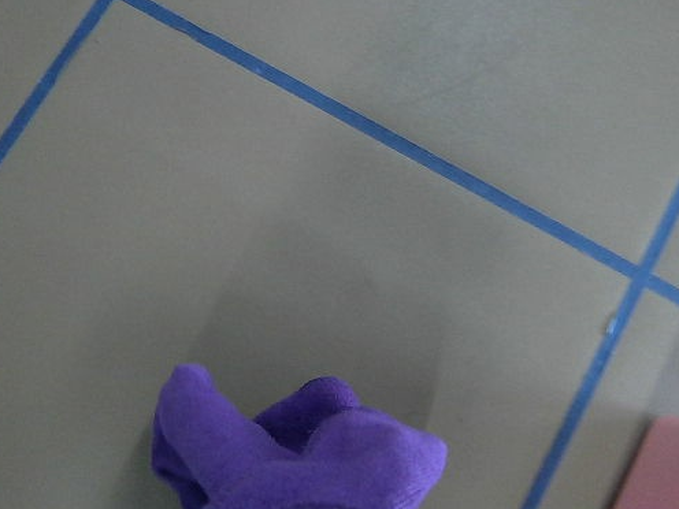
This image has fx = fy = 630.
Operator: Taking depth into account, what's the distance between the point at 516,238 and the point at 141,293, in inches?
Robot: 9.6 inches
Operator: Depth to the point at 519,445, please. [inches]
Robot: 15.8 inches
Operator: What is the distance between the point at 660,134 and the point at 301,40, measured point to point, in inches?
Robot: 9.9 inches
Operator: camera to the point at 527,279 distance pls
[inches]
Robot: 16.3 inches
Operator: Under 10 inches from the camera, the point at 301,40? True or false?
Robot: False
